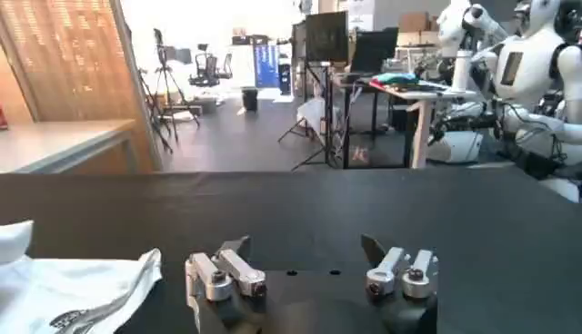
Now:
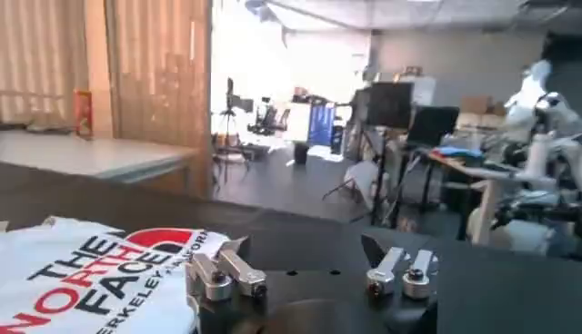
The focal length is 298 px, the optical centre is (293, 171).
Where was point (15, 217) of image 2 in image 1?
out of view
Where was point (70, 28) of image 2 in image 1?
out of view
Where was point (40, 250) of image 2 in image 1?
out of view
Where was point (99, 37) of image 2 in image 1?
out of view
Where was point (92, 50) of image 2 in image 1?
out of view
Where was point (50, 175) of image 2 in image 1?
out of view
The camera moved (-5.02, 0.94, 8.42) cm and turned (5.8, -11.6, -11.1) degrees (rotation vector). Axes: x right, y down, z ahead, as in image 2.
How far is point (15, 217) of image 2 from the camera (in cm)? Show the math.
Same point in image 1: out of view, so can't triangulate
Depth by eye: about 42.4 cm
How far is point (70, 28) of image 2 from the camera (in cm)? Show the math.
Same point in image 1: out of view, so can't triangulate
Depth by eye: about 152.1 cm
